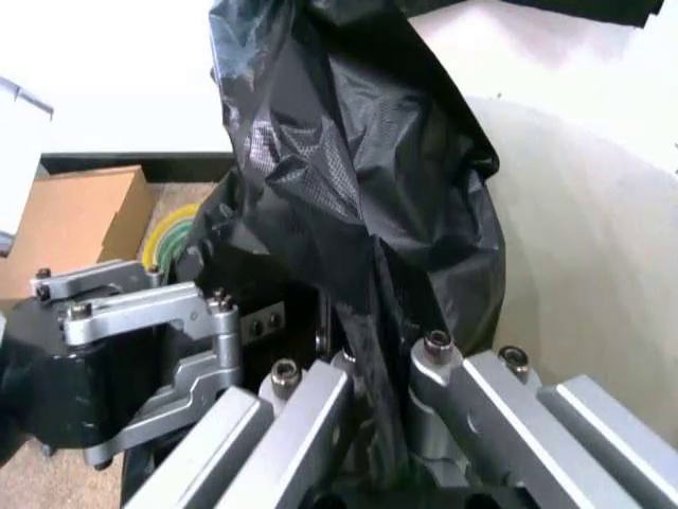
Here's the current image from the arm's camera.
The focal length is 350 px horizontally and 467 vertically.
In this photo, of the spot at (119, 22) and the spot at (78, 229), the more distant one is the spot at (78, 229).
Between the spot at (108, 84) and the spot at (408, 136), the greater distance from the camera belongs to the spot at (108, 84).
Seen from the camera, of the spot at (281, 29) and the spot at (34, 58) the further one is the spot at (34, 58).
